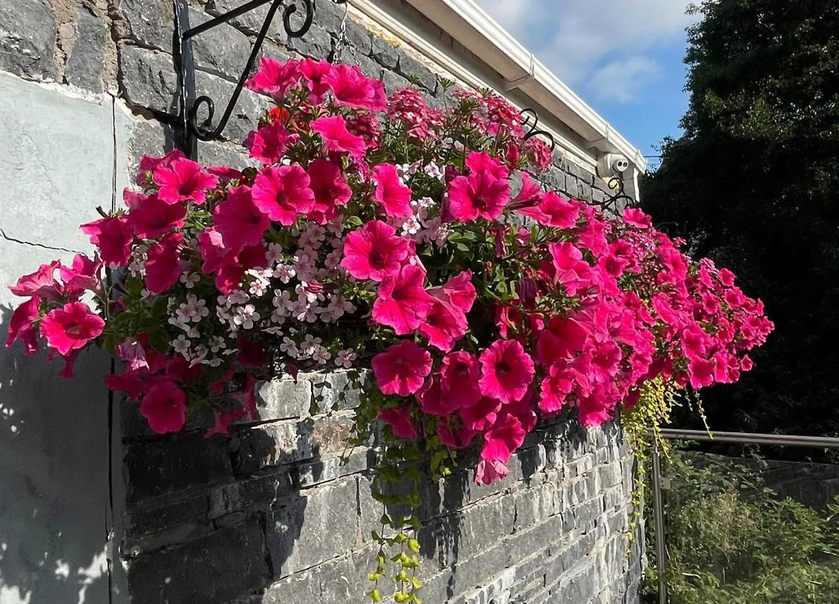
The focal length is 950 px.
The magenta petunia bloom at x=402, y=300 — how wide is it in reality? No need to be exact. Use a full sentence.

To grasp the magenta petunia bloom at x=402, y=300, the gripper must open about 7 centimeters.

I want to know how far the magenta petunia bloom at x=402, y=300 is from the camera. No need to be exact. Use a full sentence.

The magenta petunia bloom at x=402, y=300 lies at roughly 96 centimeters from the camera.

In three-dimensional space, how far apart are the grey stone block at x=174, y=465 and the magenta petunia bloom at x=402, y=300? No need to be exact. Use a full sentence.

The distance from the grey stone block at x=174, y=465 to the magenta petunia bloom at x=402, y=300 is 46 centimeters.

